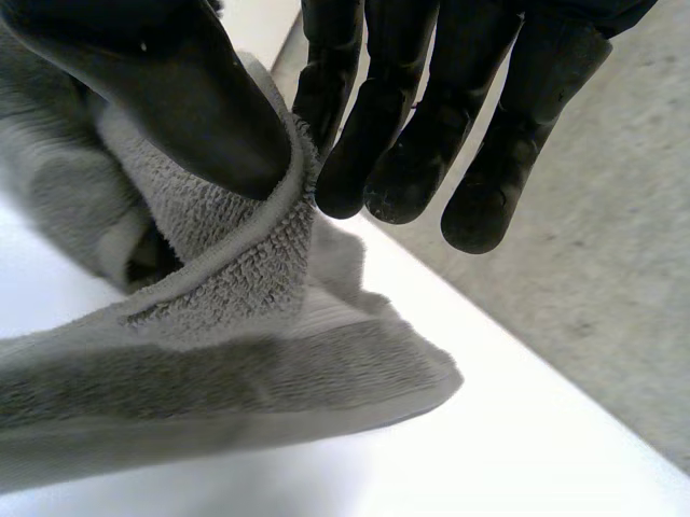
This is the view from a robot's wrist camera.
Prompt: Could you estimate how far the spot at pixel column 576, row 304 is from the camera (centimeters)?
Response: about 60.5 centimeters

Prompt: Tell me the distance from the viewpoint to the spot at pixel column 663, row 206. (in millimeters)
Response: about 552 millimeters

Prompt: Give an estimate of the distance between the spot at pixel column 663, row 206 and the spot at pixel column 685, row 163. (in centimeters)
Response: about 5.8 centimeters

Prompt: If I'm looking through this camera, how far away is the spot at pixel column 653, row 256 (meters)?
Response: about 0.556 meters

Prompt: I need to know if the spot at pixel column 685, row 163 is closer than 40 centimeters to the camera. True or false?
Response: false

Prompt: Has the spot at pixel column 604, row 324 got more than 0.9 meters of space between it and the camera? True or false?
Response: false

